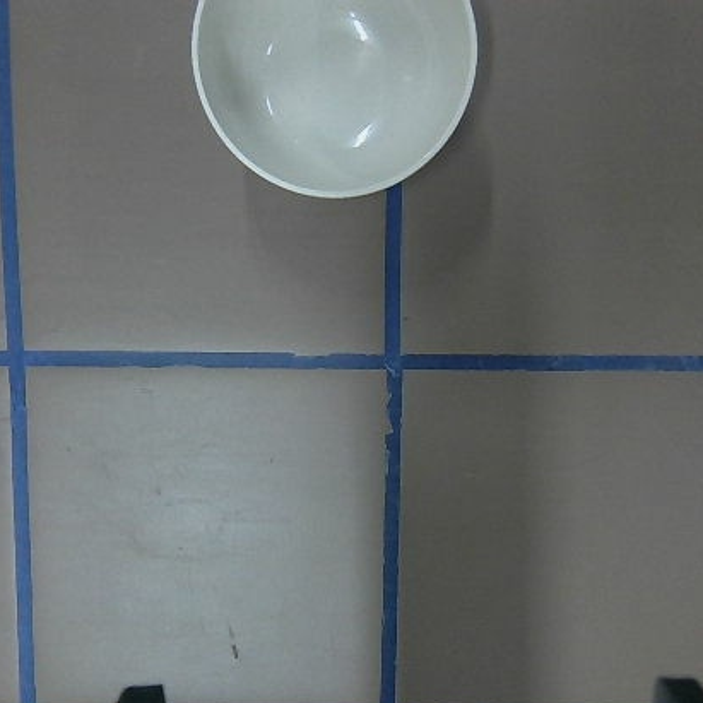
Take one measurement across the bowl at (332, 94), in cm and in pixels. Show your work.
Physical span ≈ 15.3 cm
Edge pixels: (200, 99), (467, 99)
Apparent span = 467 - 200 = 267 px
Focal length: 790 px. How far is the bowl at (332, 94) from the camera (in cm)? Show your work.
Depth = focal length * physical span / apparent span = 790 * 15.3 / 267 = 45.3 cm
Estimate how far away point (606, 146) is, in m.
0.493
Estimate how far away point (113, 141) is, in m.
0.489
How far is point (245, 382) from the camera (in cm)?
50.8
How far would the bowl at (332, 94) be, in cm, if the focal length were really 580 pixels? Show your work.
Depth = focal length * physical span / apparent span = 580 * 15.3 / 267 = 33.2 cm
